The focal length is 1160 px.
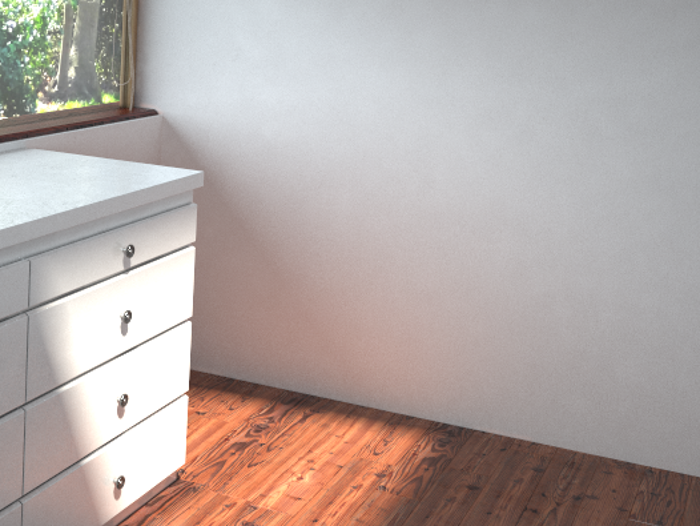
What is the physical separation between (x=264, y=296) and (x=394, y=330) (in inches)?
18.9

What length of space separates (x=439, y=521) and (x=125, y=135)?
63.3 inches

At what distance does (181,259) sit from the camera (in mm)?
3124

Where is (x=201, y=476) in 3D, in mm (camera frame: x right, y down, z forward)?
(-424, 596, 3410)

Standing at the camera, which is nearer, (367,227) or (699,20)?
(699,20)

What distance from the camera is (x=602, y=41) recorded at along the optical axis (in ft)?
11.4

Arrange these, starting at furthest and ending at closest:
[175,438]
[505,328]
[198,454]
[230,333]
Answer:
[230,333] → [505,328] → [198,454] → [175,438]

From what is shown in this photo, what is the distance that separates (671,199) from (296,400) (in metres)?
1.41

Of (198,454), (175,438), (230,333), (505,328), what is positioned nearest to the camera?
(175,438)

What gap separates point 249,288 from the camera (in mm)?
4093

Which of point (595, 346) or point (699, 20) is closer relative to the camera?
point (699, 20)

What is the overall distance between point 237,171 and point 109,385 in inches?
51.4

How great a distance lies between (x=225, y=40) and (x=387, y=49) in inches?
23.3

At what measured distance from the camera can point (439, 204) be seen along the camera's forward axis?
378 centimetres

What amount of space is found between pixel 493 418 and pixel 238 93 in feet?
4.47

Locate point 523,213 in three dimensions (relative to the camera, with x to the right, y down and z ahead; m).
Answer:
(0.54, -0.16, 3.69)

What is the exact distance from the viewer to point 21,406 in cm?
257

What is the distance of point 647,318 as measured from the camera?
362 centimetres

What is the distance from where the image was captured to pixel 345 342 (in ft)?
13.1

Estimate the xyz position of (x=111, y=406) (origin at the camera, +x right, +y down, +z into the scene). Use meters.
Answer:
(-0.59, 0.35, 2.90)

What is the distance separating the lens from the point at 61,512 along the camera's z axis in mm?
2769

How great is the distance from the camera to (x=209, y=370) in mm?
4220

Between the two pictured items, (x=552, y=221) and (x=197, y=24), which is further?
(x=197, y=24)
